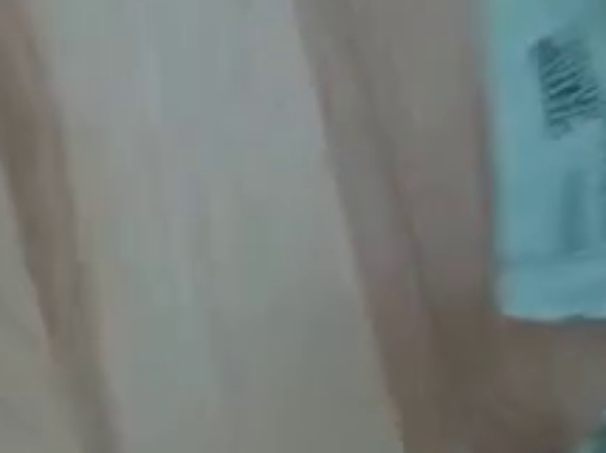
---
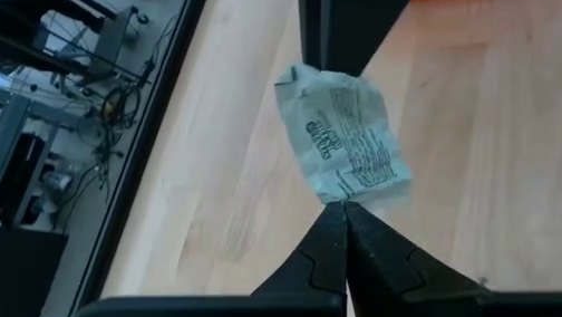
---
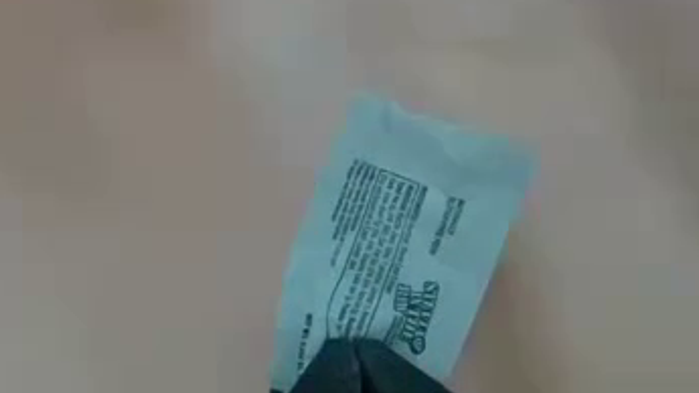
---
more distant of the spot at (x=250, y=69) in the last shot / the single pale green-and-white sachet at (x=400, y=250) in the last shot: The spot at (x=250, y=69) in the last shot
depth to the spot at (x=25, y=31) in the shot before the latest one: 2.396 meters
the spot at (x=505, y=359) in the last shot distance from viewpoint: 0.132 meters
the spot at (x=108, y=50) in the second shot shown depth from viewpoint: 2.697 meters
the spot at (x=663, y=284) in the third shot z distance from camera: 0.131 meters
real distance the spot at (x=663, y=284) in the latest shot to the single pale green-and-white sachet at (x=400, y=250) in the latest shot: 0.056 meters
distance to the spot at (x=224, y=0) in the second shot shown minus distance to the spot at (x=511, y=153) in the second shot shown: 0.244 meters
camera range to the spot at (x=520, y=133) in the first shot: 0.120 meters
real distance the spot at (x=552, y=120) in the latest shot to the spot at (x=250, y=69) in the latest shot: 0.067 meters
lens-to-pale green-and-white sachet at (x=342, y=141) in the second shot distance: 0.110 meters
